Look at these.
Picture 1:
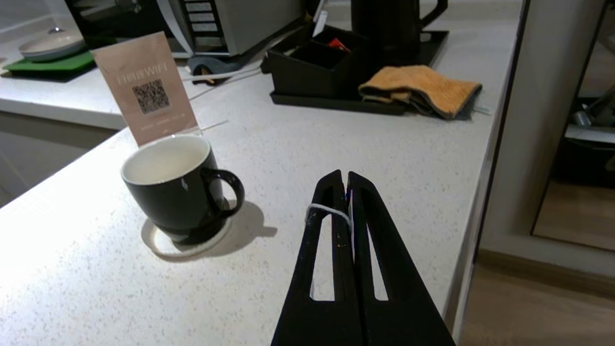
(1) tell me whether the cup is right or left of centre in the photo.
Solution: left
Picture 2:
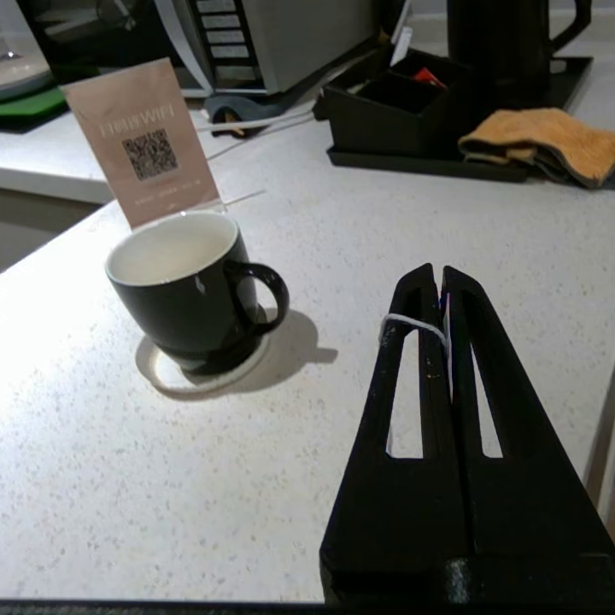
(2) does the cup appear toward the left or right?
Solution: left
